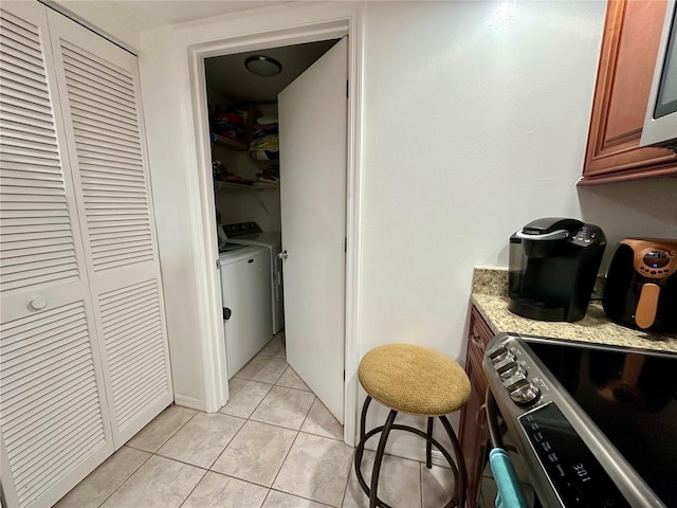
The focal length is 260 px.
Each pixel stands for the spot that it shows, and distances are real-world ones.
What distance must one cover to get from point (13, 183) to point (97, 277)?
0.46 metres

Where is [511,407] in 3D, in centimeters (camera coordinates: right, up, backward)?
(36, -32, -55)

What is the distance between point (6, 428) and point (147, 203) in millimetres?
1050

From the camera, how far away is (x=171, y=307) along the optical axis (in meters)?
1.59

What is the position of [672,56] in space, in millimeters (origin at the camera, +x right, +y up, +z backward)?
(793, 469, -625)

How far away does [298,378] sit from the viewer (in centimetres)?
200

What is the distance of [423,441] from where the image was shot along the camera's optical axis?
4.45ft

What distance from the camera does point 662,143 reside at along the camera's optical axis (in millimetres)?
639

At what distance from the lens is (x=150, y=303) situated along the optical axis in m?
1.51

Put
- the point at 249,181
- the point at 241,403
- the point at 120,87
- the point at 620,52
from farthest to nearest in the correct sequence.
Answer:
1. the point at 249,181
2. the point at 241,403
3. the point at 120,87
4. the point at 620,52

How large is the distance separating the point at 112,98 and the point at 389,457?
7.48 ft

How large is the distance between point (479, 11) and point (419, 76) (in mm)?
300

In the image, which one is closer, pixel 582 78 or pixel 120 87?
pixel 582 78

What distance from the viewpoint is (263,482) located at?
48.8 inches

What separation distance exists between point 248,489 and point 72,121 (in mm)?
1792

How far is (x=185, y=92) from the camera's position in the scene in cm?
135

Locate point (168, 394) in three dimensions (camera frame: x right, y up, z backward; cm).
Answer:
(-108, -89, -167)

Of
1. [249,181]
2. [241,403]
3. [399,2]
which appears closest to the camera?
[399,2]

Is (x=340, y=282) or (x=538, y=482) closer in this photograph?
(x=538, y=482)

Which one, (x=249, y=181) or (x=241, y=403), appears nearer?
(x=241, y=403)

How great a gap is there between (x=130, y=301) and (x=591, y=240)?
2006mm

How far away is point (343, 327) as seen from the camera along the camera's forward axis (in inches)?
57.8

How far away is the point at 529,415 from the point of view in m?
0.50
